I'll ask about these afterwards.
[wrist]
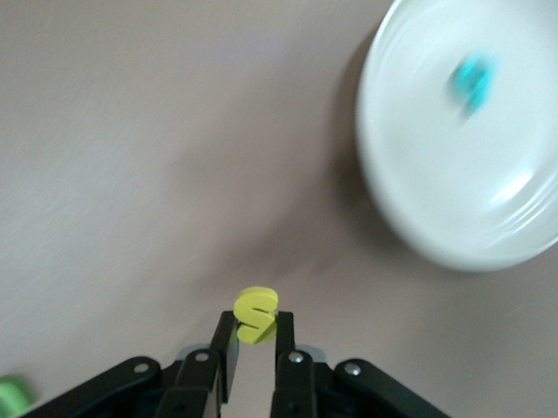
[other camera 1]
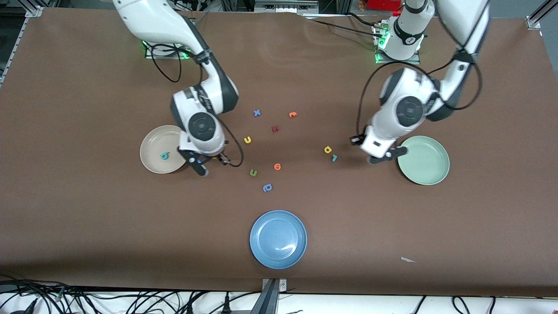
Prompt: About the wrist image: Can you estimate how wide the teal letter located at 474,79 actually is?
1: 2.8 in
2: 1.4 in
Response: 2

